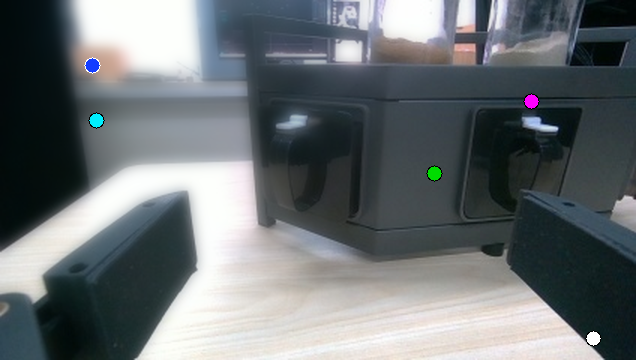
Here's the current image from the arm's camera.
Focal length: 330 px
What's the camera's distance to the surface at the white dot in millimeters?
71
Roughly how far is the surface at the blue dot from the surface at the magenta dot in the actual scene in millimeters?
3921
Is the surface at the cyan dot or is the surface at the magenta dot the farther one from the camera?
surface at the cyan dot
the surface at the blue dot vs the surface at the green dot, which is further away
surface at the blue dot
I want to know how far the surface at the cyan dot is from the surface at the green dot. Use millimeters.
1621
